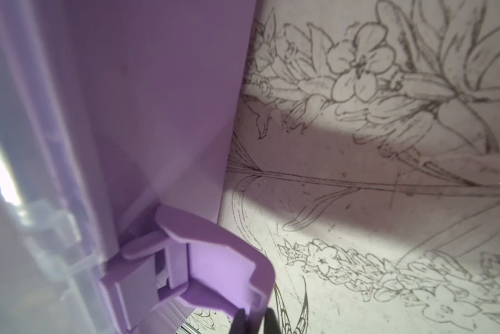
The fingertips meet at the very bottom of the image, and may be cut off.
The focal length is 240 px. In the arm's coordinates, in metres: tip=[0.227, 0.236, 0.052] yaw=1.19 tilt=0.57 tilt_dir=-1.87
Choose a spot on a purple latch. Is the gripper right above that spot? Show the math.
Purple latch: pixel (179, 258)
Where the gripper would land: (302, 249)
Gap right in the picture ≈ -0.033 m
Gap up in the picture ≈ 0.020 m (as if seen from straight overhead; perspective puts the point's pixel below the landing spot)
Picture right, in the arm's axes = (cos(yaw), sin(yaw)) = (cos(1.19), sin(1.19)) = (0.372, 0.928)
Picture up, in the arm's axes = (-sin(yaw), cos(yaw)) = (-0.928, 0.372)
Move = gap right × picture right + gap up × picture up = -0.033 × (0.372, 0.928) + 0.020 × (-0.928, 0.372) = (-0.031, -0.023) m
New position = tip + move = (0.227, 0.236) + (-0.031, -0.023) = (0.196, 0.213) m
Distance to move = √((-0.031)² + (-0.023)²) = 0.039 m
Lined up (within 0.02 m)? 0.039 ≥ 0.02, so no
